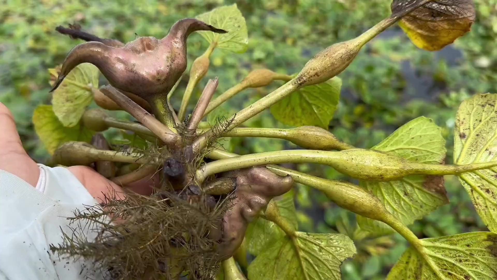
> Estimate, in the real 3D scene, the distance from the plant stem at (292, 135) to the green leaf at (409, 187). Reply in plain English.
That's roughly 0.05m.
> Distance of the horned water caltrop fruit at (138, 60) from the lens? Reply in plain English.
0.16m or so.
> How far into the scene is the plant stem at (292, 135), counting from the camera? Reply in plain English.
Around 0.18m.
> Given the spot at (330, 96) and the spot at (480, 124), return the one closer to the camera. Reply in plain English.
The spot at (480, 124), it seems.
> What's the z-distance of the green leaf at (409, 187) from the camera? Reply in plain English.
It's roughly 0.19m from the lens.
